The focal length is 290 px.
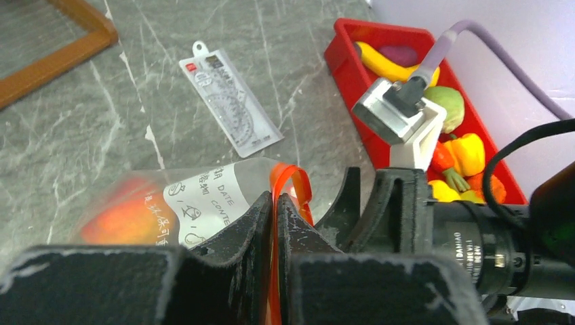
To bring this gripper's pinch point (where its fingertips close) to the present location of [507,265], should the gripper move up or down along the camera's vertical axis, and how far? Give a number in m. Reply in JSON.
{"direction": "down", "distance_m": 0.039}

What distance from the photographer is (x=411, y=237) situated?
12.6 cm

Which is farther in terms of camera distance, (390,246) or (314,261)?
(390,246)

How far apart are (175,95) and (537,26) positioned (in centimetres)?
64.3

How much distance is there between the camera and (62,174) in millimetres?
311

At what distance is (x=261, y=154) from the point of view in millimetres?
429

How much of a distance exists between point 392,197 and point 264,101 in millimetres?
365

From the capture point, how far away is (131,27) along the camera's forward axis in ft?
1.367

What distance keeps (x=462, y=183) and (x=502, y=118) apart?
188 mm

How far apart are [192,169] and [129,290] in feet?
1.180

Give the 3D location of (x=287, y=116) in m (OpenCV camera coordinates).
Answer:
(0.002, -0.078, 0.481)

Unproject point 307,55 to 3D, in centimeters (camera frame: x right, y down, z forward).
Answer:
(4.0, -20.9, 56.1)

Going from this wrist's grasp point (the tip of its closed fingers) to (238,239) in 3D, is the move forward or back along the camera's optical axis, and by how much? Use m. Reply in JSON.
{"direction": "back", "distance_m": 0.062}

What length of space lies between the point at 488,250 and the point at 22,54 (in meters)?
0.488

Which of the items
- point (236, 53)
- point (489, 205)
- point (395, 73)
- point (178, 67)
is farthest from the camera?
point (395, 73)

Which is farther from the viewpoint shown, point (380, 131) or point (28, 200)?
point (28, 200)

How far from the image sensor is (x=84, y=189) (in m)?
0.314

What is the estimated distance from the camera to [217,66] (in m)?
0.451

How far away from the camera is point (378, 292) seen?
0.031 m

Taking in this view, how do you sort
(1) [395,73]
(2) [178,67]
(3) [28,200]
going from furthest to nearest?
(1) [395,73], (2) [178,67], (3) [28,200]

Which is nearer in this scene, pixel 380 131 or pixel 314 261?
pixel 314 261

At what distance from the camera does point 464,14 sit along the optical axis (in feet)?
2.026

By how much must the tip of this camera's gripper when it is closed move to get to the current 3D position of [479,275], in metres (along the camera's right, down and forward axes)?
(0.113, 0.045, 0.012)

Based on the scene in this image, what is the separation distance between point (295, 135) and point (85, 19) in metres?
0.322

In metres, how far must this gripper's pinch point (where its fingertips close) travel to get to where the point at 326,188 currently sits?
0.317

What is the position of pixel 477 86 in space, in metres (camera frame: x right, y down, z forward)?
(0.415, -0.170, 0.630)

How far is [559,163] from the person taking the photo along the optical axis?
0.551m
